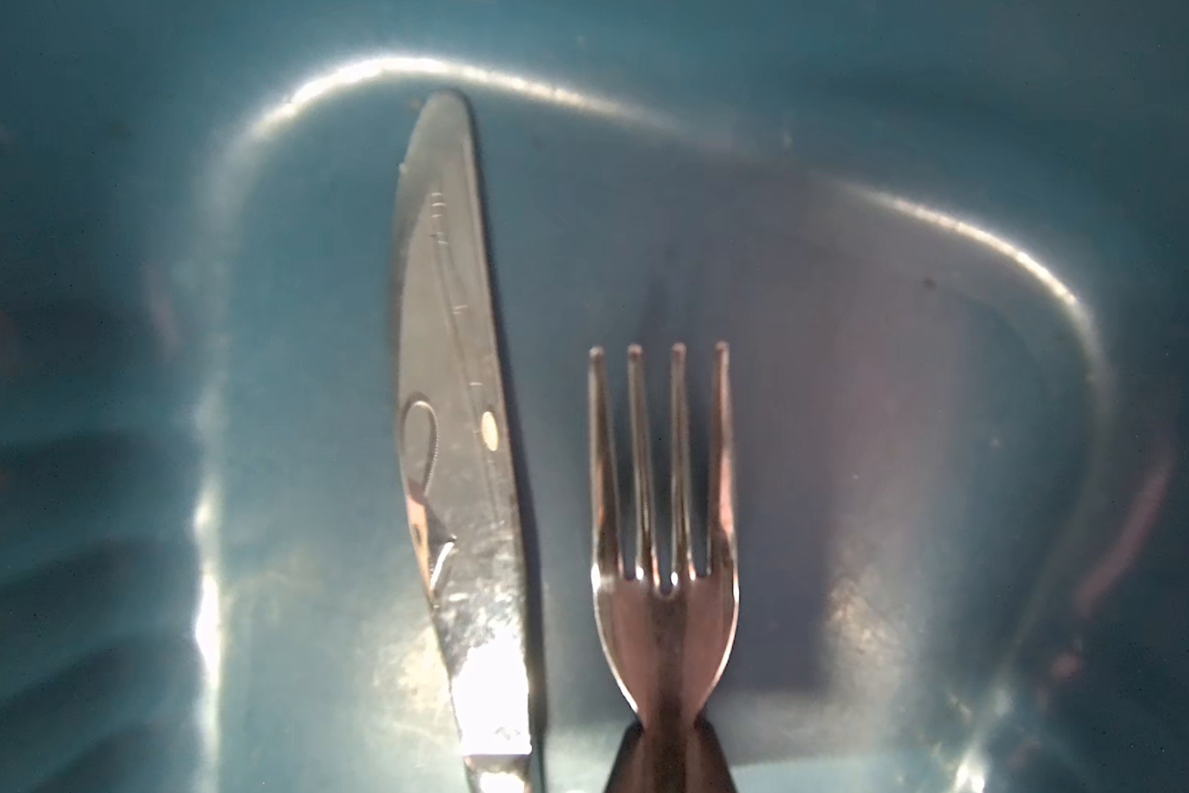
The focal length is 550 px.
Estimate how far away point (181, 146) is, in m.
0.07
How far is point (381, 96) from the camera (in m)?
0.07
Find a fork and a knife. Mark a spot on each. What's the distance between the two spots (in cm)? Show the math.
Fork: at (665, 618), depth: about 8.4 cm
Knife: at (455, 437), depth: about 8.0 cm
Offset across the image: about 4.0 cm
Depth offset = 8.4 - 8.0 = 0.4 cm
Distance = sqrt(offset across the image^2 + depth offset^2) = sqrt(4.0^2 + 0.4^2) = 4.0 cm
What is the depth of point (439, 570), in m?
0.09
